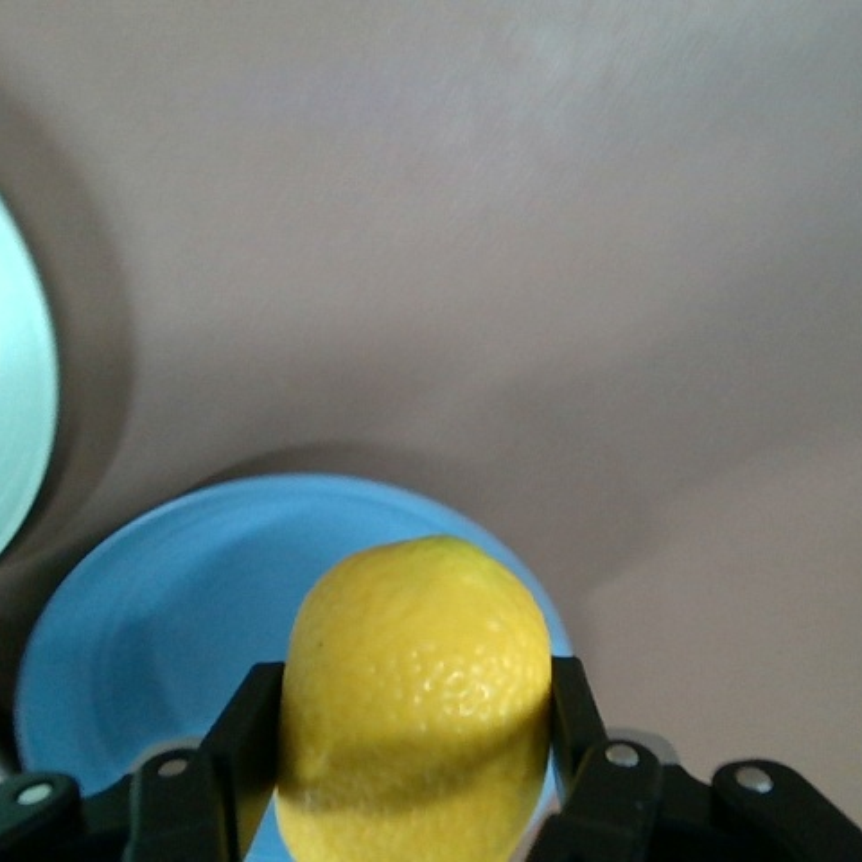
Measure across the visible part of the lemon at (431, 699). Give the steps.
Actual size ≈ 5.2 cm
Edges: (282, 699), (548, 699)
Size in pixels = 548 - 282 = 266 px
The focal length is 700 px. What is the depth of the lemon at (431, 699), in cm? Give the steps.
Distance from the camera = focal length * actual size / size in pixels = 700 * 5.2 / 266 = 13.7 cm
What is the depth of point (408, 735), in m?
0.124
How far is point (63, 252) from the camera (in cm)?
22.1
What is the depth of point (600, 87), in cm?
22.0
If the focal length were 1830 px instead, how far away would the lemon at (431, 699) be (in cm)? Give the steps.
Distance from the camera = focal length * actual size / size in pixels = 1830 * 5.2 / 266 = 35.8 cm
